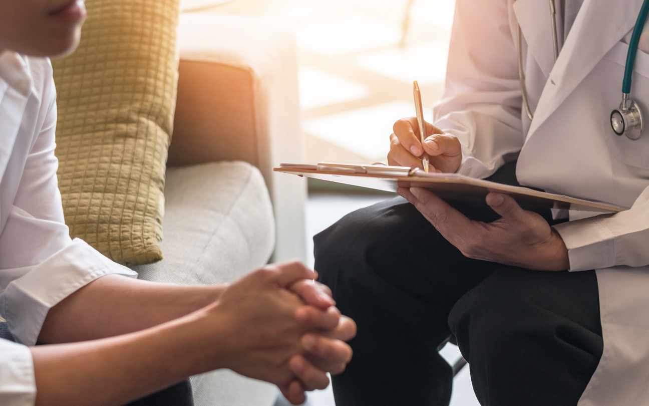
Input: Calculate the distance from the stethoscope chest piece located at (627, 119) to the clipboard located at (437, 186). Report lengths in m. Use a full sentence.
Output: The vector from the stethoscope chest piece located at (627, 119) to the clipboard located at (437, 186) has a length of 0.218m.
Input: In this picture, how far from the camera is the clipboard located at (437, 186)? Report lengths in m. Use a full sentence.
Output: Seen from the camera, the clipboard located at (437, 186) lies at a depth of 0.695m.
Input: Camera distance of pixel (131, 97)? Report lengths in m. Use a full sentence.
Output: Pixel (131, 97) has a depth from the camera of 0.941m.
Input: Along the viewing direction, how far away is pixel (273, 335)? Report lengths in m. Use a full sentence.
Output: Relative to the camera, pixel (273, 335) sits at a depth of 0.631m.
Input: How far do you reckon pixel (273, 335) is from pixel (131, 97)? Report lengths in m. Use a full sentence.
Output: The Euclidean distance from pixel (273, 335) to pixel (131, 97) measures 0.427m.
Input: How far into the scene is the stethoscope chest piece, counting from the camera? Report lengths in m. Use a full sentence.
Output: The stethoscope chest piece is at a depth of 0.771m.
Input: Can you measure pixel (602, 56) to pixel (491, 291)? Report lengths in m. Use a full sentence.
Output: The distance separating pixel (602, 56) and pixel (491, 291) is roughly 0.262m.
